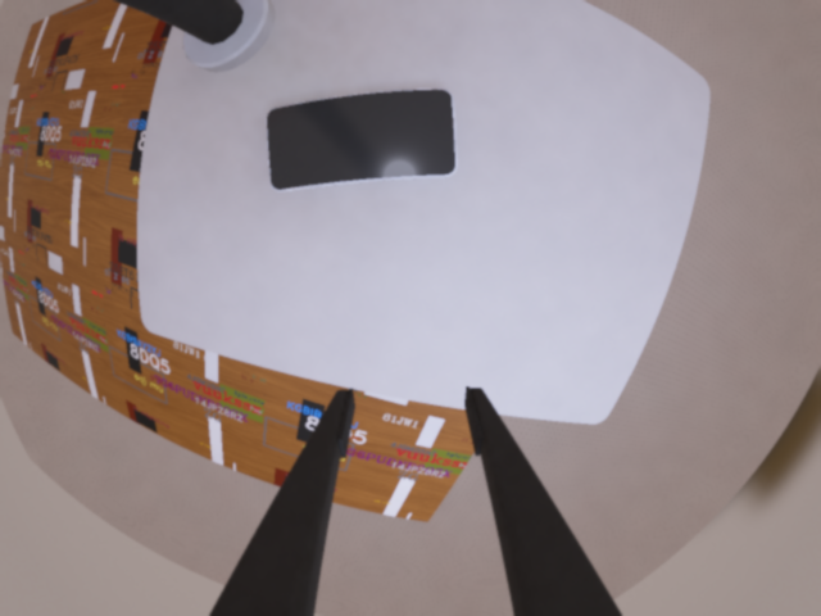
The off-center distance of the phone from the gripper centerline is 3 cm to the left.
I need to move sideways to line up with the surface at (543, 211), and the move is 12 cm to the right.
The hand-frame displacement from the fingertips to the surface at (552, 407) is 16 cm to the right, 15 cm down and 16 cm forward.
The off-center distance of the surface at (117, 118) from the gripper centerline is 31 cm to the left.
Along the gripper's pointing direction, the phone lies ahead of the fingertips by 16 cm.
